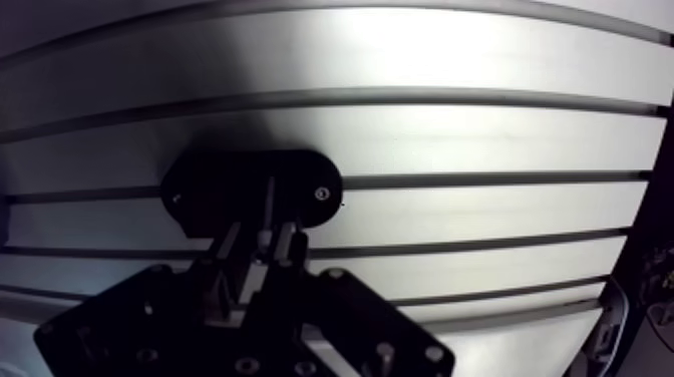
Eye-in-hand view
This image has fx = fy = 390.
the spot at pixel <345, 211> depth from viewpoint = 22 centimetres
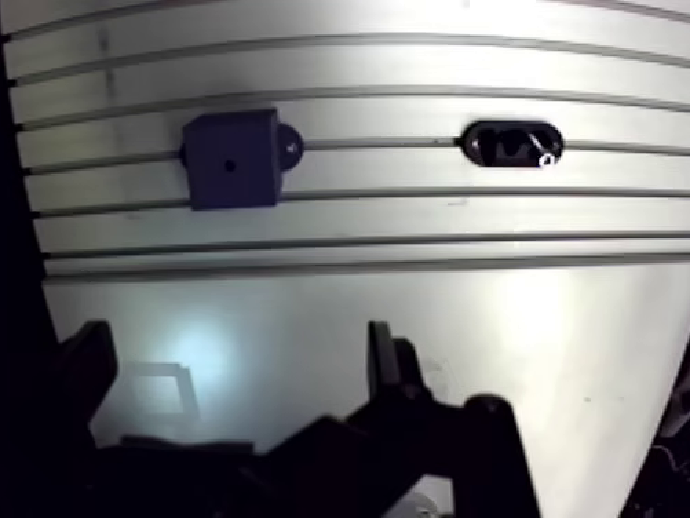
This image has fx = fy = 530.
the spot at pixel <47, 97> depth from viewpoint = 46 centimetres
